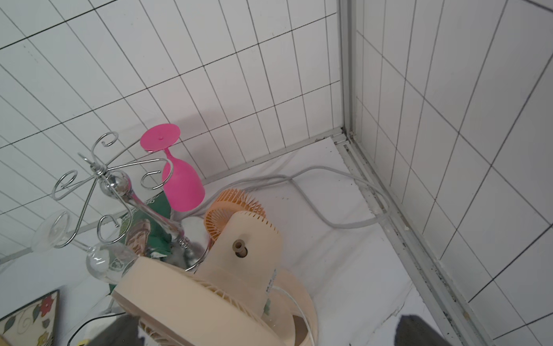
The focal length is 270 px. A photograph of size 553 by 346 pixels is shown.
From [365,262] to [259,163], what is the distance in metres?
0.386

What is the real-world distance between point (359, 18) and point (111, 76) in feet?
1.669

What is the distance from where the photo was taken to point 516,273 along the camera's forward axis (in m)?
0.342

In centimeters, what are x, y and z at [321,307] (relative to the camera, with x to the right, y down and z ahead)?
(8.8, 24.6, 52.0)

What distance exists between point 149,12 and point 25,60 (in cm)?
24.7

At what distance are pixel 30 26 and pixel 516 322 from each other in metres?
0.890

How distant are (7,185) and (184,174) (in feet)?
1.652

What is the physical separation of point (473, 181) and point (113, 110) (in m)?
0.689

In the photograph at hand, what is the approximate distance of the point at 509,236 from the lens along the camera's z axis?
333mm

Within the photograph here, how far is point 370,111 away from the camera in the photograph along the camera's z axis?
0.617 meters

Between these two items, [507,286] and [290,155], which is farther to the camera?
[290,155]

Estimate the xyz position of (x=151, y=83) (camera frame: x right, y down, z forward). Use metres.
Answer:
(-0.271, -0.181, 0.574)

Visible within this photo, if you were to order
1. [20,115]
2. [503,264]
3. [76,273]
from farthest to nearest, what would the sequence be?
[76,273], [20,115], [503,264]

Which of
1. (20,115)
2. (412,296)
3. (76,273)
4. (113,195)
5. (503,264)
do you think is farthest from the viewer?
(76,273)

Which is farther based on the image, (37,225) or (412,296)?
(37,225)

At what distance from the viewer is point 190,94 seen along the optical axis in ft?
2.005

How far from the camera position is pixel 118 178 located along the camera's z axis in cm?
44.1

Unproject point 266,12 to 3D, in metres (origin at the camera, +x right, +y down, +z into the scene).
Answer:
(-0.020, -0.299, 0.535)

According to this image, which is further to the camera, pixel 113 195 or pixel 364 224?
pixel 364 224

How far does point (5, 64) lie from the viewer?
485 millimetres

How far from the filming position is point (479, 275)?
0.429 meters

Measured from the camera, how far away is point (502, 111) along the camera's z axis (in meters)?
0.284

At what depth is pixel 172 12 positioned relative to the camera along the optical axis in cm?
49.7
